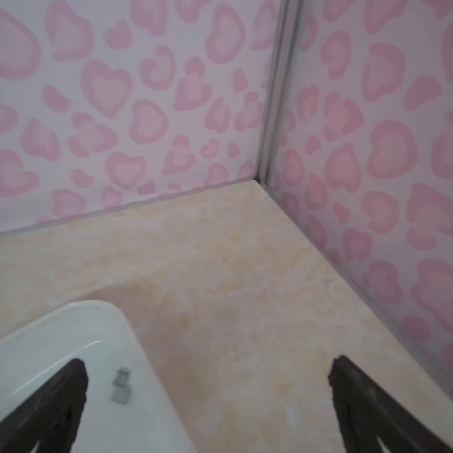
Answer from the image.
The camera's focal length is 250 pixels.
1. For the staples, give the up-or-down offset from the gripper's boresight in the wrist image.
Shift 0.173 m down to line up.
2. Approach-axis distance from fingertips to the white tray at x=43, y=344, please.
Around 0.124 m forward.
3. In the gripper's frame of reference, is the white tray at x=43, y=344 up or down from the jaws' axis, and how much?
It's 0.134 m down.
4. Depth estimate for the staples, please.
Roughly 0.267 m from the viewpoint.
